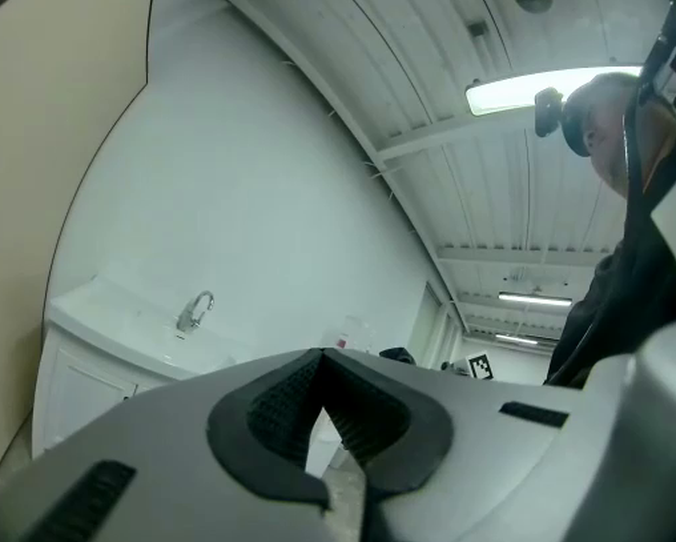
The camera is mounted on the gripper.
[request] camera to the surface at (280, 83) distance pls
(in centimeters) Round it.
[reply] 116 cm.
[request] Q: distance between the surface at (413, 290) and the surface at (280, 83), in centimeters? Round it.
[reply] 292 cm.
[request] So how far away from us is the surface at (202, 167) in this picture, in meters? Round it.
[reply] 0.93 m.
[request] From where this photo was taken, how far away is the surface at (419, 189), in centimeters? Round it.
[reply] 222 cm.
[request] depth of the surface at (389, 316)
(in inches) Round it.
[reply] 97 in.
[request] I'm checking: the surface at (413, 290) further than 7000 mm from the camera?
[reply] No.
